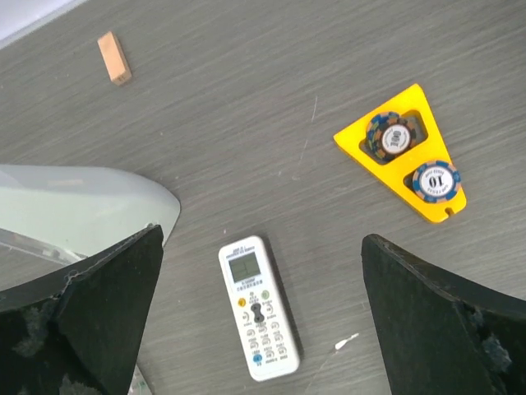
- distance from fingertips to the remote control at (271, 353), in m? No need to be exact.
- About 0.22 meters
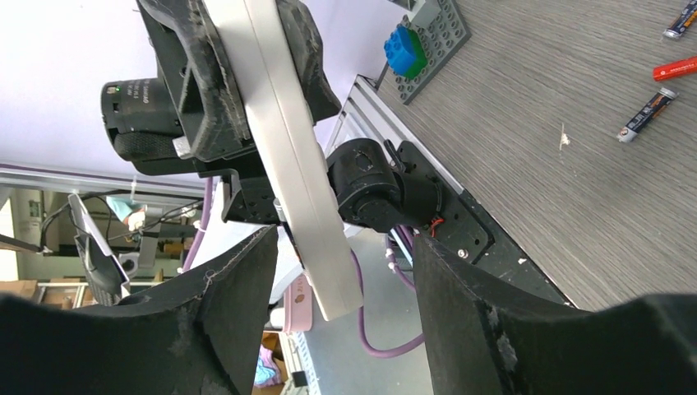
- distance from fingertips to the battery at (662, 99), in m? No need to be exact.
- About 0.26 meters
